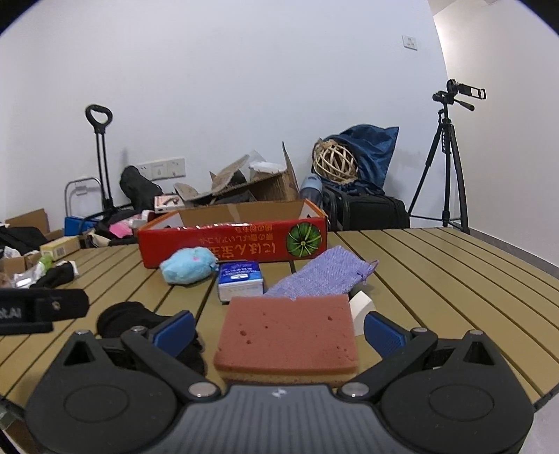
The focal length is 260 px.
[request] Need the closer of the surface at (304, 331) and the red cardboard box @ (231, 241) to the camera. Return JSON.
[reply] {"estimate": "surface at (304, 331)"}
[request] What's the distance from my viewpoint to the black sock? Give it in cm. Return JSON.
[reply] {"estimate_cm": 22}
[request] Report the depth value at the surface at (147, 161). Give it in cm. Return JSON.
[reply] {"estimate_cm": 107}
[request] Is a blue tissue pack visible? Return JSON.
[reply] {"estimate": true}
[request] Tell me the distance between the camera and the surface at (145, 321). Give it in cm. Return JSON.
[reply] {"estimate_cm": 22}
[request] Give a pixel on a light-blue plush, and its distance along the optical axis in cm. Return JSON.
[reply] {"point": [189, 267], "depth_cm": 34}
